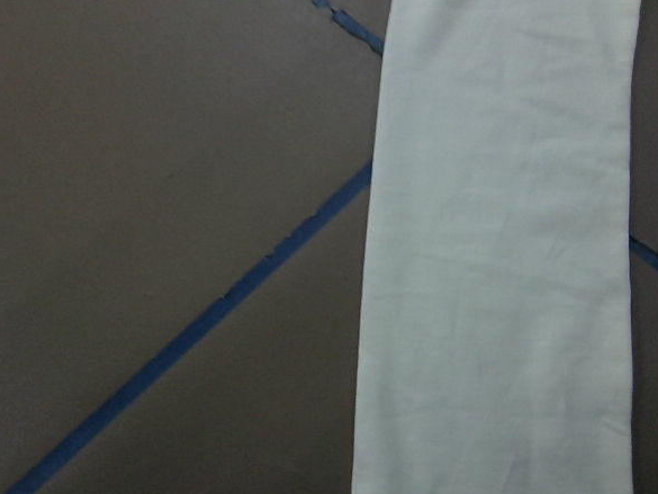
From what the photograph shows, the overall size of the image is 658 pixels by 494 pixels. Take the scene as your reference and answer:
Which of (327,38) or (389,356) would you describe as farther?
(327,38)

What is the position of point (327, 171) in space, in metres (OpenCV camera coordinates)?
(-0.001, -0.042, 0.291)

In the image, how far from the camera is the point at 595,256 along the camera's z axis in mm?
263

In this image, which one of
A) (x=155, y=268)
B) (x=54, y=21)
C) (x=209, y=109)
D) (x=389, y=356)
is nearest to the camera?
(x=389, y=356)

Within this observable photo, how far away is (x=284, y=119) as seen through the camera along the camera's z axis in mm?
304

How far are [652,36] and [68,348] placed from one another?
0.37m

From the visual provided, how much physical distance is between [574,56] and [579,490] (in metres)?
0.23

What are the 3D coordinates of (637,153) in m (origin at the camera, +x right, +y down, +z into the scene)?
(0.165, -0.050, 0.282)

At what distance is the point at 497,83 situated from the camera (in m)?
0.30

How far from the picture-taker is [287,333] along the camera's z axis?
0.26 metres

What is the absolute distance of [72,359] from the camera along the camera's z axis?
0.872ft

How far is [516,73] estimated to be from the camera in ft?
0.98

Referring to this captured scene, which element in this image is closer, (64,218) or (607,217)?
(607,217)

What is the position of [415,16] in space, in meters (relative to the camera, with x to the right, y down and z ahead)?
(0.052, -0.139, 0.316)

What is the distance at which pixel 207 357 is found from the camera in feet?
0.86

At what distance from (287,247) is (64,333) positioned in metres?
0.12

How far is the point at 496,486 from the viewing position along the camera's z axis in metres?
0.23

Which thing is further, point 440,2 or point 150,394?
point 440,2

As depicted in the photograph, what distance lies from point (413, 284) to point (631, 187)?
0.13 metres

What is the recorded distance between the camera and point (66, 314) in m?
0.27

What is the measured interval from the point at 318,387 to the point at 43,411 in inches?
5.46

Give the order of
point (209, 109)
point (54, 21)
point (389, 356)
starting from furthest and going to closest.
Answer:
point (54, 21) → point (209, 109) → point (389, 356)

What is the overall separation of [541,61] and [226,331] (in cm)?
23.2
